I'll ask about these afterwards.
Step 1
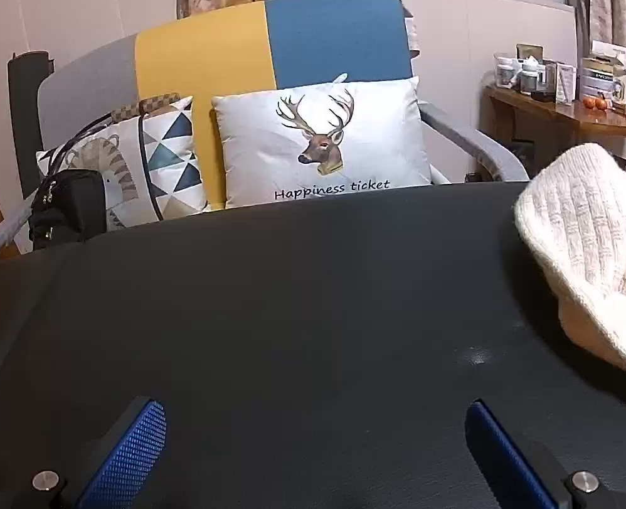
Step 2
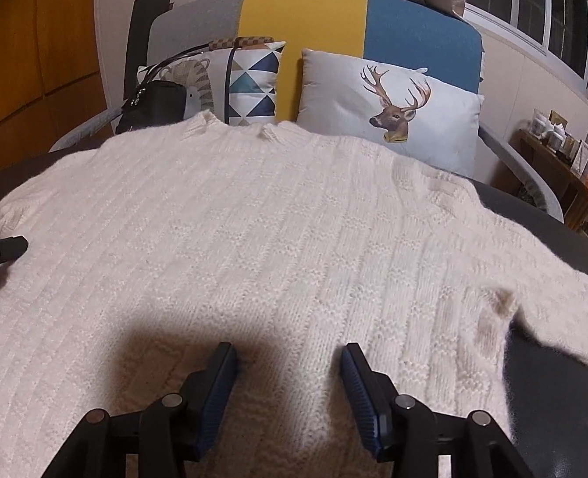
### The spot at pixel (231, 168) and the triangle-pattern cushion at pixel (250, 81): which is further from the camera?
The triangle-pattern cushion at pixel (250, 81)

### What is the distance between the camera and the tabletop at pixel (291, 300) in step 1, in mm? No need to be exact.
371 millimetres

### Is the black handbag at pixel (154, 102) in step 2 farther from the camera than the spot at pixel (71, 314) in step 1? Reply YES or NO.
YES

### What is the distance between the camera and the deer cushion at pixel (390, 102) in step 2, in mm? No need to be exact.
580 millimetres

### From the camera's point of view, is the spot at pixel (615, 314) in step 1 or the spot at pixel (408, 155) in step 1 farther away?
The spot at pixel (408, 155) in step 1

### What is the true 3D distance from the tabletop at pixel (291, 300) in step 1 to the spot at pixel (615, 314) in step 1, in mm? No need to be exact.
294 millimetres

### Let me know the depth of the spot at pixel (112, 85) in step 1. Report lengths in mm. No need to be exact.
921 millimetres

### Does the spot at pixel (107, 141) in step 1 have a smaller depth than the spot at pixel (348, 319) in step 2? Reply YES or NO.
NO

